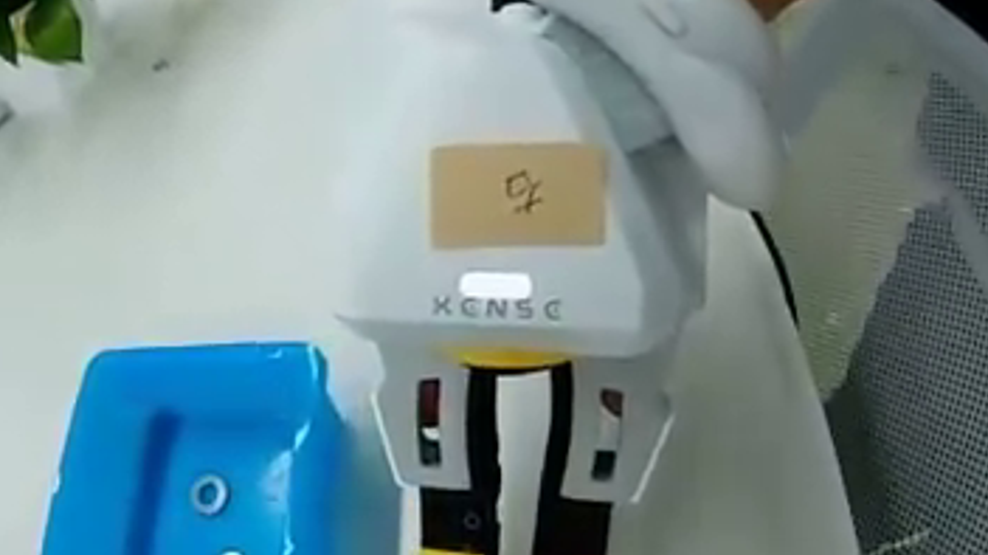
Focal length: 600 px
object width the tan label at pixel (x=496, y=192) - 1.5 centimetres
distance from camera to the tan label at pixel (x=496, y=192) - 8.6 centimetres
